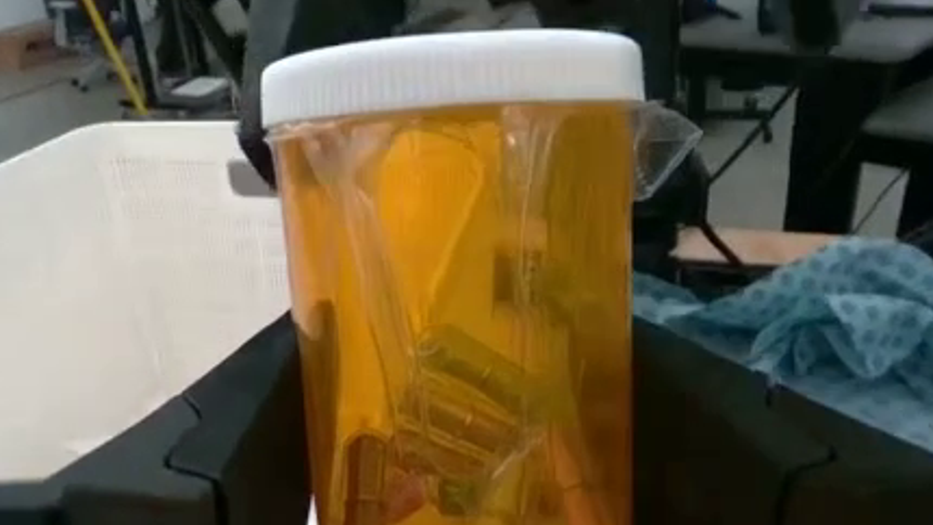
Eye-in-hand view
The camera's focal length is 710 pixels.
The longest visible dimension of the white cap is 0.045 metres.
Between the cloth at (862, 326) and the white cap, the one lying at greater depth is the cloth.
